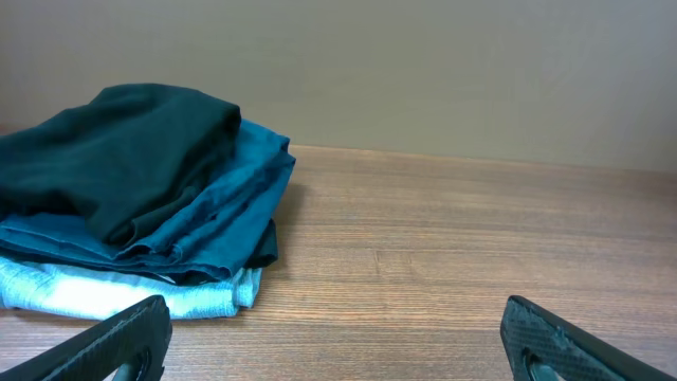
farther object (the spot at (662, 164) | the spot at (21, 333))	the spot at (662, 164)
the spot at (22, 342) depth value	25.2 cm
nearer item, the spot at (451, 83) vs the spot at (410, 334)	the spot at (410, 334)
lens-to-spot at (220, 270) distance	27.8 cm
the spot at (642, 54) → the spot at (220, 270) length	70.6 cm
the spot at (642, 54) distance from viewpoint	54.9 cm
